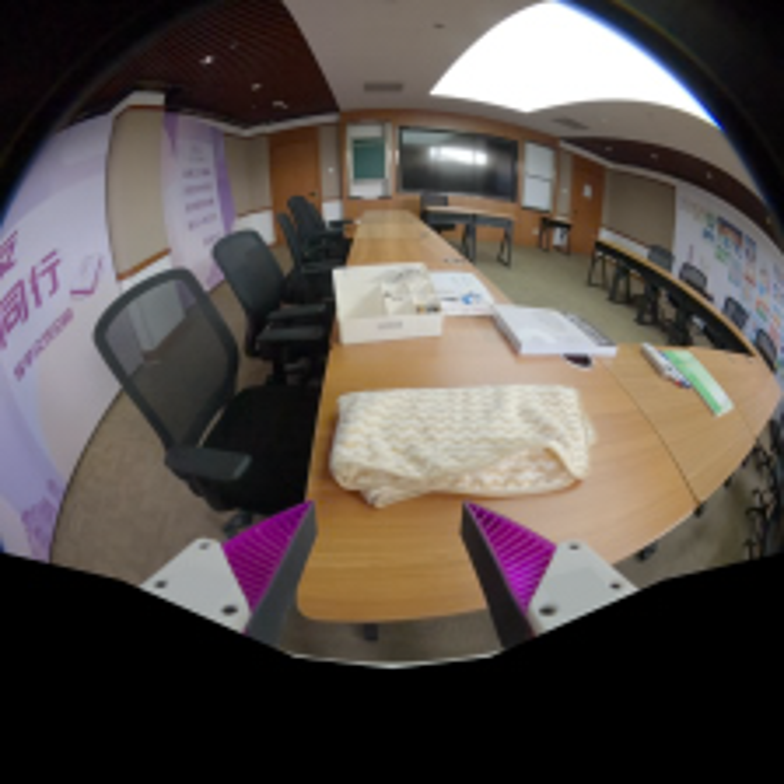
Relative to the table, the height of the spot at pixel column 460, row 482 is 1.8 centimeters.
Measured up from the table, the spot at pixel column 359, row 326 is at 3.7 centimeters.
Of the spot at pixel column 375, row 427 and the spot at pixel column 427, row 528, the spot at pixel column 375, row 427 is higher.
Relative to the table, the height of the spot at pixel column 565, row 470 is 2.1 centimeters.
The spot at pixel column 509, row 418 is 2.9 centimeters above the table.
